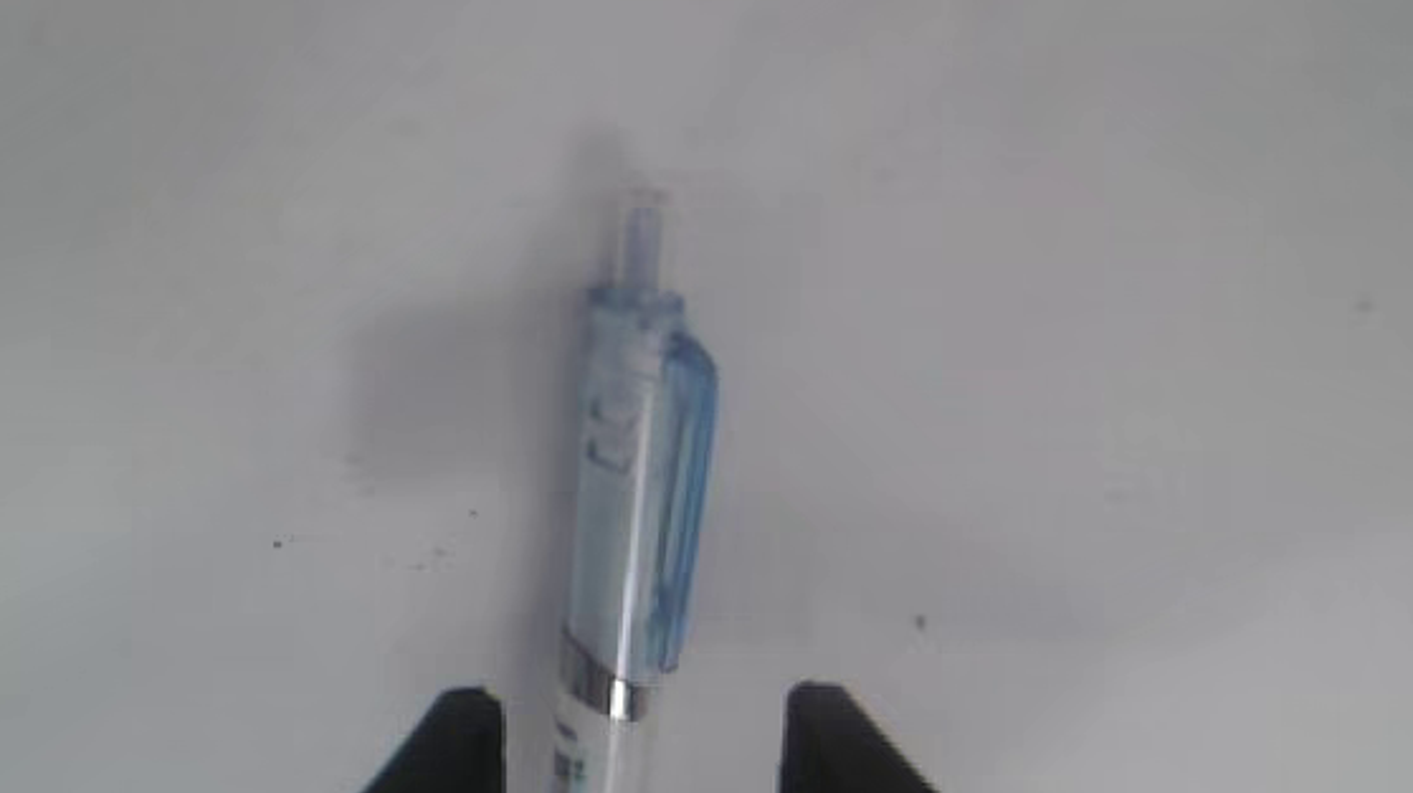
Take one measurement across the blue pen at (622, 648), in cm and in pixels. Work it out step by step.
True size ≈ 1.5 cm
Edges: (560, 643), (679, 653)
Size in the image = sqrt((679 - 560)^2 + (653 - 643)^2) = 119 px
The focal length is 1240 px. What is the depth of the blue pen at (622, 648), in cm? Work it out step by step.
Distance = focal length * true size / size in the image = 1240 * 1.5 / 119 = 15.6 cm
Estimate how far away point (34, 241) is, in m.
0.142
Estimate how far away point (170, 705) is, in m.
0.163
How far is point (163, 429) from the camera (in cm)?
14.9
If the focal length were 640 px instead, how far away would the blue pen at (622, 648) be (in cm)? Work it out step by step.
Distance = focal length * true size / size in the image = 640 * 1.5 / 119 = 8.1 cm
